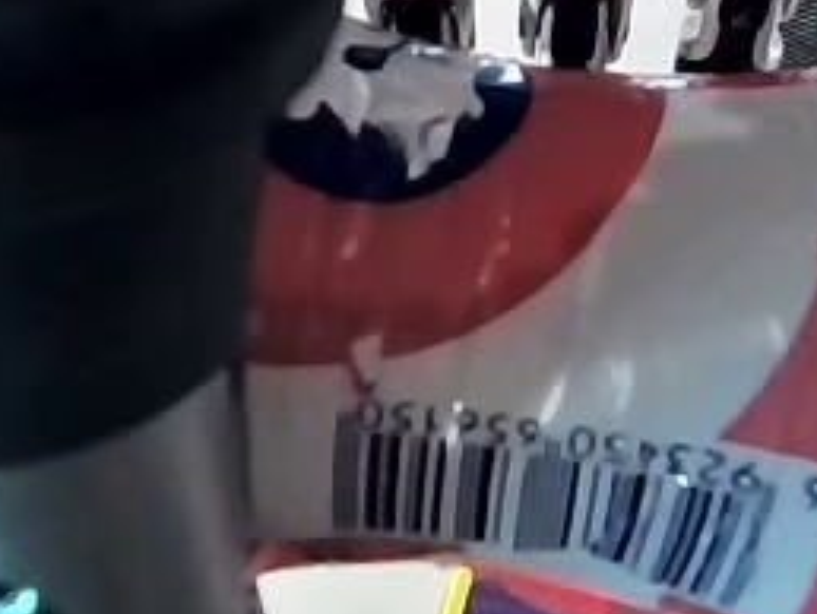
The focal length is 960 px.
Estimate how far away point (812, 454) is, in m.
0.089
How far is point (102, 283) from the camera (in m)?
0.061
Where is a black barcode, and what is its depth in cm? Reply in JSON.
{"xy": [663, 530], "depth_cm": 9.2}
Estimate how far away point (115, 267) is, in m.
0.061
